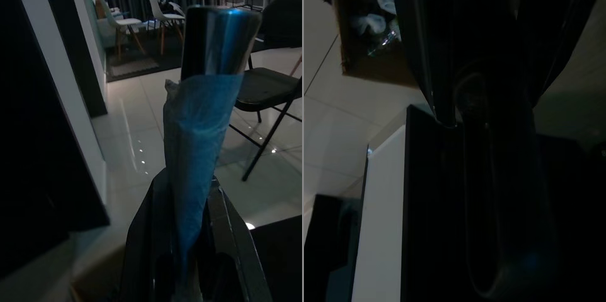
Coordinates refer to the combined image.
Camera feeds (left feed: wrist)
Camera-to-spot at 67,79 range? -> Around 0.990 meters.
Let me know the depth of the spot at 78,140. -> Roughly 0.933 meters.
Where along the depth axis is the spot at 25,29, counting from the camera? -> Looks like 0.697 meters.
